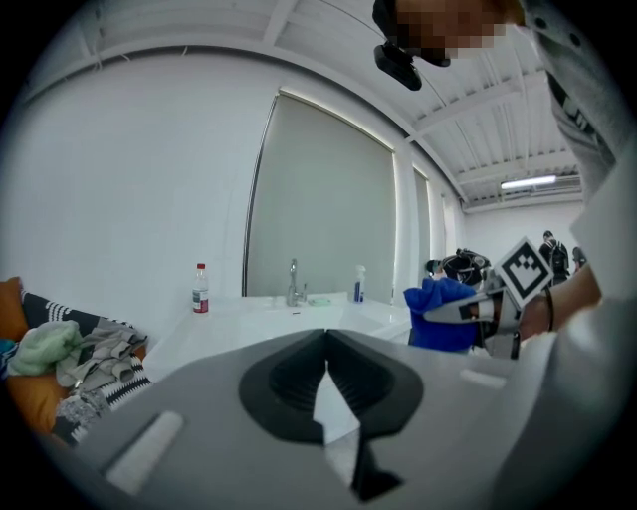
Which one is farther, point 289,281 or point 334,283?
point 334,283

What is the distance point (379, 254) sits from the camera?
1476mm

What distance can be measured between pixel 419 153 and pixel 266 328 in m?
2.817

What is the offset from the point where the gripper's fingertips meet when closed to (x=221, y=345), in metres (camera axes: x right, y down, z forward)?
(-0.278, 0.194, 0.215)

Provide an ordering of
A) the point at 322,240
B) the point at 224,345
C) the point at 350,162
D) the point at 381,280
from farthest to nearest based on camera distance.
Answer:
the point at 381,280, the point at 350,162, the point at 322,240, the point at 224,345

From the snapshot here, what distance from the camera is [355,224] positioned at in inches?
51.56

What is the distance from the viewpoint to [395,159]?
1.683 metres

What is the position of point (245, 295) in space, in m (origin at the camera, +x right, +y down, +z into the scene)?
(-0.483, 0.264, 0.881)

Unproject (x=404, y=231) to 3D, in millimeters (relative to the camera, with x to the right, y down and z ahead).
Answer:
(954, -258, 1575)

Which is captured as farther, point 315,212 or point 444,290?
point 315,212

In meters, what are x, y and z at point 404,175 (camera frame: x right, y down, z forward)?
(1.036, -0.973, 1.596)

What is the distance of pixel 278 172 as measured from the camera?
97.6 cm

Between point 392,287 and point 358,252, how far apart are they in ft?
2.219

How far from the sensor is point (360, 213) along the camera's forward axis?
52.84 inches

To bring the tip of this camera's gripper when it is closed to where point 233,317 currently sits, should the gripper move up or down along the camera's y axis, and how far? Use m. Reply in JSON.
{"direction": "down", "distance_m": 0.198}

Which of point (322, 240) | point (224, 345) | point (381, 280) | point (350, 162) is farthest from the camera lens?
point (381, 280)

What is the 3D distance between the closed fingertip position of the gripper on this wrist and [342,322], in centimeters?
57.6

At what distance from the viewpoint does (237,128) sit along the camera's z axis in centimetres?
68.5

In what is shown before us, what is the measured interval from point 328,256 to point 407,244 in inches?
38.53

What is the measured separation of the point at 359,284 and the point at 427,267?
1760mm

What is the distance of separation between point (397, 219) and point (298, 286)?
4.555ft

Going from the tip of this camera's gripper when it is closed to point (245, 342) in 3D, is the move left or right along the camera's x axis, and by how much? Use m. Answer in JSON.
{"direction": "left", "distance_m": 0.225}

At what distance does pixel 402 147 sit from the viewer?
160.9 centimetres

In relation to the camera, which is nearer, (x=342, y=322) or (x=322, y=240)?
(x=342, y=322)

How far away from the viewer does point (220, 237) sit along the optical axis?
0.676 meters

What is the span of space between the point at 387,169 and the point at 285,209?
1.412 meters

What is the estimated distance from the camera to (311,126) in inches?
43.18
